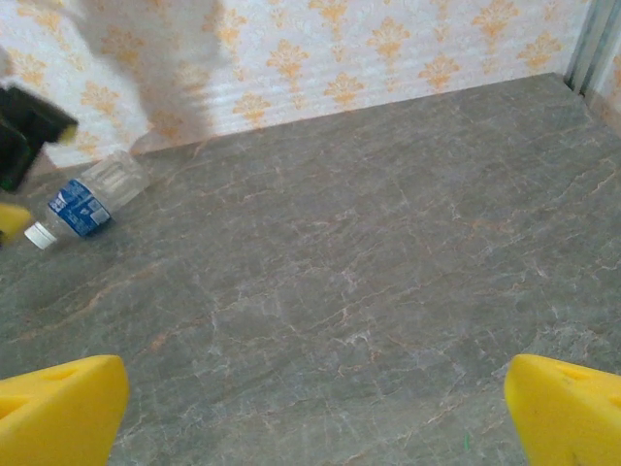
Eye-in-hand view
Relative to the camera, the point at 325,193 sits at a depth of 48 cm.
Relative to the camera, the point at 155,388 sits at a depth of 36 cm.
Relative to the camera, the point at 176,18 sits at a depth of 48 cm.
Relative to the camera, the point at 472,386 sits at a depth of 31 cm.
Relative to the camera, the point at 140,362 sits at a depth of 38 cm.
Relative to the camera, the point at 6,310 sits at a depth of 46 cm.
